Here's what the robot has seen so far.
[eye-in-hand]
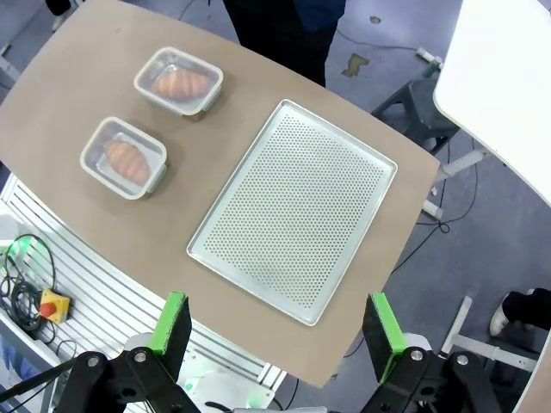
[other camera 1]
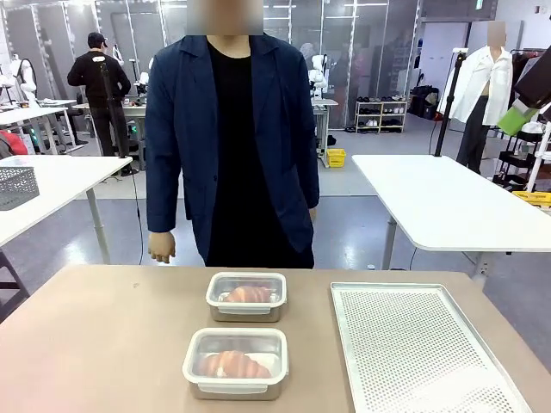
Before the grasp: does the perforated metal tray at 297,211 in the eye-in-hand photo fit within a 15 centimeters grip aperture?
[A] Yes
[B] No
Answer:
[B]
